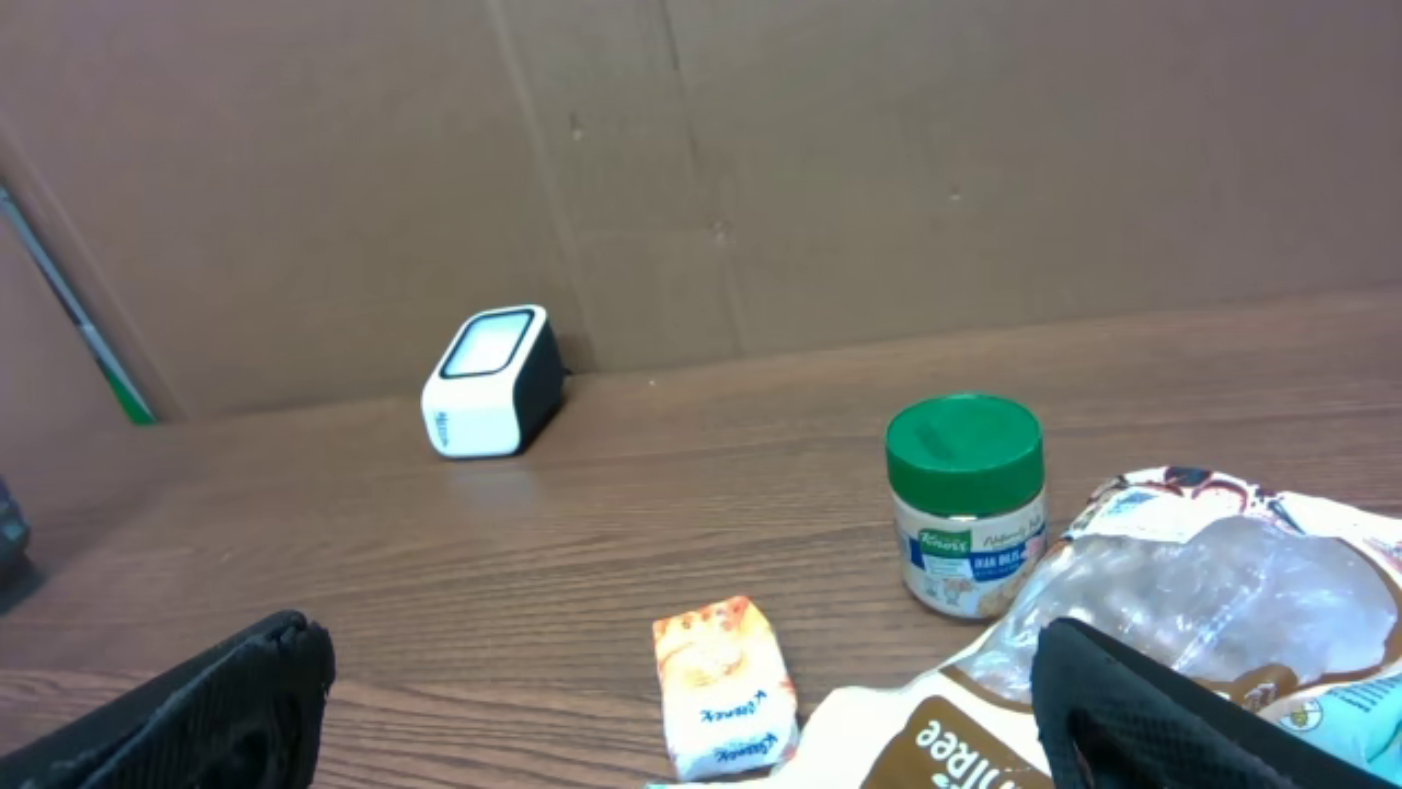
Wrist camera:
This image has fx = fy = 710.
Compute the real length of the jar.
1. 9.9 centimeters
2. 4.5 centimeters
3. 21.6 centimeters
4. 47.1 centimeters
1. 9.9 centimeters
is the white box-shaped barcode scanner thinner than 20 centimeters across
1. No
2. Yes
2. Yes
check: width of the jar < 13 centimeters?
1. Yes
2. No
1. Yes
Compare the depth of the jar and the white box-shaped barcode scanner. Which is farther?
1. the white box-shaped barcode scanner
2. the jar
1. the white box-shaped barcode scanner
